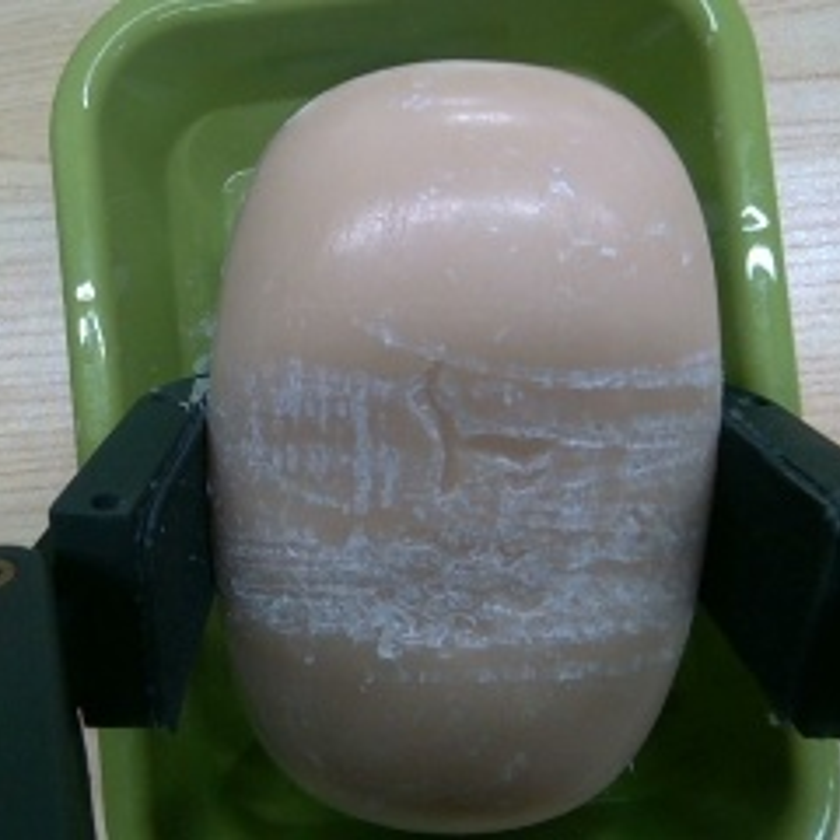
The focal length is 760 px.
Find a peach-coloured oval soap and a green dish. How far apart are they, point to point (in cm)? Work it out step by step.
Peach-coloured oval soap: pixel (467, 365), depth: about 7.0 cm
Green dish: pixel (194, 75), depth: about 11.1 cm
Gap across the image: about 5.7 cm
Depth gap = 11.1 - 7.0 = 4.1 cm
Total distance = sqrt(gap across the image^2 + depth gap^2) = sqrt(5.7^2 + 4.1^2) = 7.0 cm
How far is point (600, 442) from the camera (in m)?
0.073
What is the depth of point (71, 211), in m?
0.097
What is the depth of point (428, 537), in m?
0.075
